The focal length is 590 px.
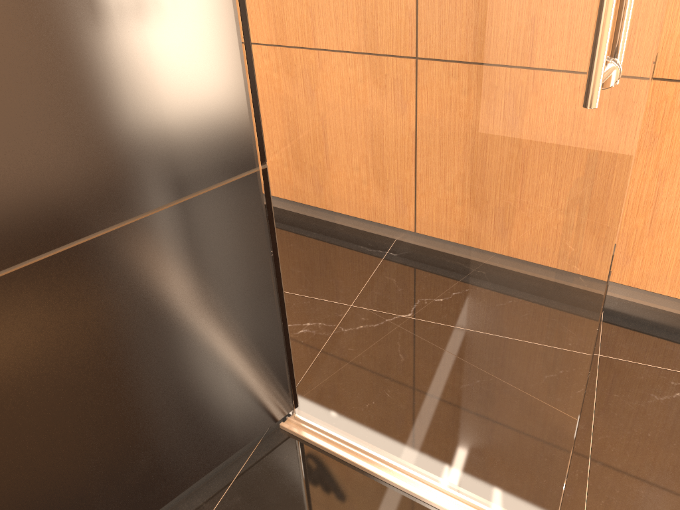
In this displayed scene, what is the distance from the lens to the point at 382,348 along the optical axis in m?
1.58

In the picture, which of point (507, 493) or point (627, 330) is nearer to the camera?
point (507, 493)

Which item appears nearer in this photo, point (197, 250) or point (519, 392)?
point (519, 392)

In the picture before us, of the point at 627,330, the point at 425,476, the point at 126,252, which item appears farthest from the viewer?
the point at 627,330

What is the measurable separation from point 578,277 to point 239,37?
0.91m

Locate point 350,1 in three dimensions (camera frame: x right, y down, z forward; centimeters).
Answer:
(2, -50, 116)

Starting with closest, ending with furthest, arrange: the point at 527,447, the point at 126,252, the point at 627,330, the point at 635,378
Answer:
the point at 126,252, the point at 527,447, the point at 635,378, the point at 627,330

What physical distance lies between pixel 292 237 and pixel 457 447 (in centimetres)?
72

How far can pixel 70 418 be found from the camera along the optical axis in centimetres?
138

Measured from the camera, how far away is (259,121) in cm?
145

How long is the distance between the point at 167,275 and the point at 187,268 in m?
0.06

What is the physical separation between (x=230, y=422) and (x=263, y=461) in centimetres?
20

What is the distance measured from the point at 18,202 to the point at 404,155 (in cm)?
77

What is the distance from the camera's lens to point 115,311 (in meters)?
1.37

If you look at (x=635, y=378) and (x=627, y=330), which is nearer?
(x=635, y=378)

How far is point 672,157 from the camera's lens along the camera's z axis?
6.83 ft

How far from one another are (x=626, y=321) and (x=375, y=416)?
1241mm

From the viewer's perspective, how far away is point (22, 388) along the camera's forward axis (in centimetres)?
127

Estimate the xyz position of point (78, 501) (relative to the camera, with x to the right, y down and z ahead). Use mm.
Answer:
(-655, 615, 1472)

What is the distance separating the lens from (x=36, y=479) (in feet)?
4.48

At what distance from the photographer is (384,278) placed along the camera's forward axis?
4.77ft

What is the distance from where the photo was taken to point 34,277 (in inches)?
47.4

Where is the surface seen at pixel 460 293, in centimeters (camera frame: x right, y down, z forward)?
(27, 9, 134)
